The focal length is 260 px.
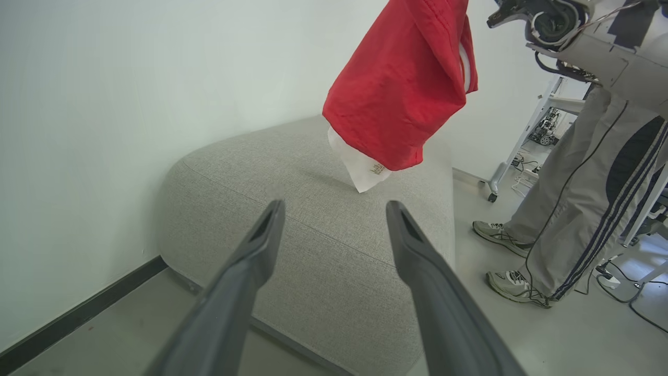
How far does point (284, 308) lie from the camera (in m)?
0.436

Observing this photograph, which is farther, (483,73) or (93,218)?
(483,73)

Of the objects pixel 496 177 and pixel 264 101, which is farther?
pixel 496 177

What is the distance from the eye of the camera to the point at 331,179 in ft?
1.600

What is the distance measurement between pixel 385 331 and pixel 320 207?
219mm

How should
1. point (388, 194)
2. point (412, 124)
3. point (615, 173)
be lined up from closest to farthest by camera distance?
1. point (412, 124)
2. point (388, 194)
3. point (615, 173)

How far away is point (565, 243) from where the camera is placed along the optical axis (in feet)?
2.481

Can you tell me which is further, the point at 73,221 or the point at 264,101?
the point at 264,101

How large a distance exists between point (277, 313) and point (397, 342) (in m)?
0.209

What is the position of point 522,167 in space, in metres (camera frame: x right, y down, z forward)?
(2.222, -0.416, 2.939)

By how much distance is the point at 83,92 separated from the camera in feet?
1.082

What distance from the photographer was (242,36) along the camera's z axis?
1.767 ft

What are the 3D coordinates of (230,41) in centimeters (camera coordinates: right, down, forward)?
(-22.1, -33.8, 51.6)

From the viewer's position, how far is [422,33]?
27.7 centimetres

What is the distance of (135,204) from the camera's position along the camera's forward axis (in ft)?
1.574

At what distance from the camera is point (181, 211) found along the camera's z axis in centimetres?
44.4

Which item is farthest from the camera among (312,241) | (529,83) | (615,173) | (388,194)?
(529,83)

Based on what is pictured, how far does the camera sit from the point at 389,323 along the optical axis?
0.379 metres

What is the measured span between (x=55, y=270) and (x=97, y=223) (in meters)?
0.094

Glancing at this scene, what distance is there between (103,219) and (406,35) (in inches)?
22.24

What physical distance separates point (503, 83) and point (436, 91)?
1.738 m

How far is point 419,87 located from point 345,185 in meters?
0.221

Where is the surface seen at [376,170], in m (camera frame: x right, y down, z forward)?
(0.070, -0.054, 0.436)
